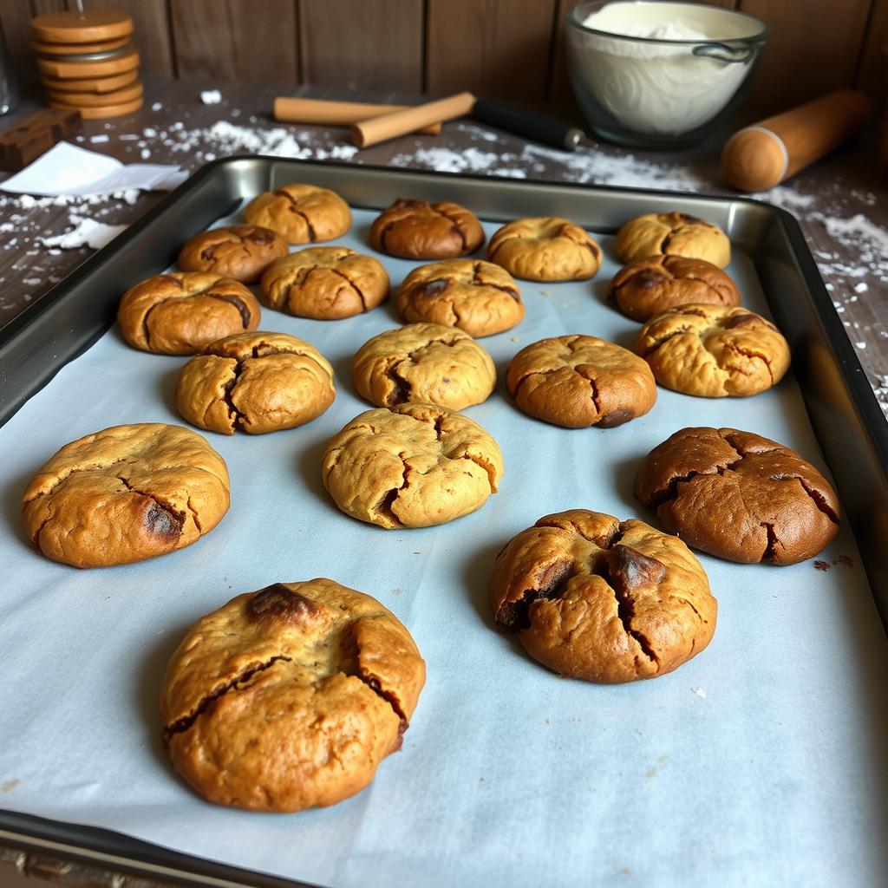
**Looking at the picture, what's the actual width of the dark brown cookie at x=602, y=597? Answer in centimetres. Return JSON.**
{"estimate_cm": 7.0}

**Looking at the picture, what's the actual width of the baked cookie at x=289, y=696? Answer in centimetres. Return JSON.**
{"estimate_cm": 7.8}

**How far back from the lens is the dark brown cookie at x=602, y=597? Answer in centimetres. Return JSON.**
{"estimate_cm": 43.4}

